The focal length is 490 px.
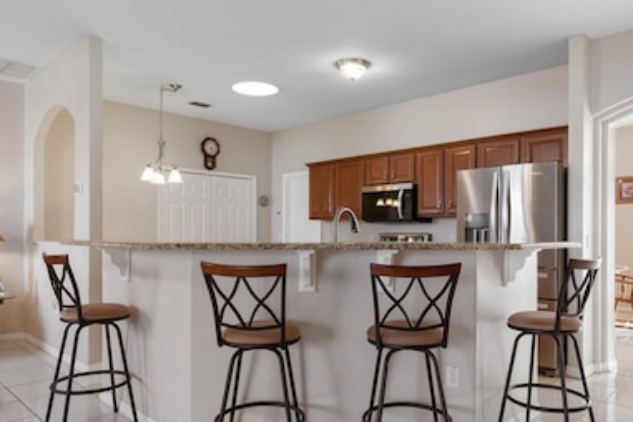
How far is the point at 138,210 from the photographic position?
5985mm

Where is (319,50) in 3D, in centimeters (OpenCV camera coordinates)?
(3, -136, 430)

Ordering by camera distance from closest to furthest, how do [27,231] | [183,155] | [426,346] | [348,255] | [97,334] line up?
[426,346]
[348,255]
[97,334]
[27,231]
[183,155]

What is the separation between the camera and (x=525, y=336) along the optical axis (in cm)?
292

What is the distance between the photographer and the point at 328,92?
555 centimetres

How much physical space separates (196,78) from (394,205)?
8.27ft

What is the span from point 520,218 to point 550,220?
254 mm

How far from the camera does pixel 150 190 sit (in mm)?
6095

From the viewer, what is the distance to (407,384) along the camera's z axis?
245 cm

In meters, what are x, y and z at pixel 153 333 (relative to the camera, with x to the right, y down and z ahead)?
(-0.93, 0.70, 2.80)

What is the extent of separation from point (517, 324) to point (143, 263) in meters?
2.13

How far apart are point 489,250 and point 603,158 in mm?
2264

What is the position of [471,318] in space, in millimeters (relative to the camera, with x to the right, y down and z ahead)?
(784, 545, 2433)

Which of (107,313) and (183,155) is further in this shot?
(183,155)

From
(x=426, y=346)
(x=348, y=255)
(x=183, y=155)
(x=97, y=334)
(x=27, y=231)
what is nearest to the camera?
(x=426, y=346)

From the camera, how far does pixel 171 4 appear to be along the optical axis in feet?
11.4

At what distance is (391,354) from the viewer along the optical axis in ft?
7.50

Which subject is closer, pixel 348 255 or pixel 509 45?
pixel 348 255

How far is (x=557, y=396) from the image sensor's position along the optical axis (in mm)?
3318

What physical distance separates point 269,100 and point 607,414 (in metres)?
4.55

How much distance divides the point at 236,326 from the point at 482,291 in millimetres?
1250

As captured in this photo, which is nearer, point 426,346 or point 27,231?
point 426,346

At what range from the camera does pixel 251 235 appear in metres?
7.20
